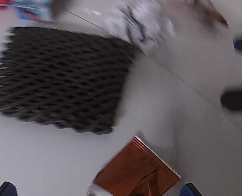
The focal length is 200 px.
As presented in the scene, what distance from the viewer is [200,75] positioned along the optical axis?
8.16 inches

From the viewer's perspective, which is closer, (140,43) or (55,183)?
(55,183)

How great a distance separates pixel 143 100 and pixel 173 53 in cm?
7.3

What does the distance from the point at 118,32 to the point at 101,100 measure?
6.5cm

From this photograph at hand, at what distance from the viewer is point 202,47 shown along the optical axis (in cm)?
23.0

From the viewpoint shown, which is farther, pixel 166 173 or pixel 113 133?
pixel 113 133

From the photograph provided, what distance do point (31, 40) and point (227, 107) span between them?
17.2 centimetres

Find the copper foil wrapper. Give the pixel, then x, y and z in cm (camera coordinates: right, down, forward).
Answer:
[132, 180], at (0.9, 5.8, 13.5)

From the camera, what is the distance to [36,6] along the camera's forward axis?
0.18 metres

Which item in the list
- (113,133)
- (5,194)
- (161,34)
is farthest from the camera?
(161,34)

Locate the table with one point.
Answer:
(42, 161)

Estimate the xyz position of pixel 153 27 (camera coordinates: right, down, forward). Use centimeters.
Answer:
(3.2, -6.8, 18.2)

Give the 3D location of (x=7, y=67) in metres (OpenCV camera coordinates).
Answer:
(-0.099, -0.031, 0.159)

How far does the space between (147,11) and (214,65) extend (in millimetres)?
103

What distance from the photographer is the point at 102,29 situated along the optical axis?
0.22 m

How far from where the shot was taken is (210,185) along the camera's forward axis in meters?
0.15

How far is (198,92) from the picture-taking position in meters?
0.20

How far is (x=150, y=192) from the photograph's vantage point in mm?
130

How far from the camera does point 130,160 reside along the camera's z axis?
0.15 m
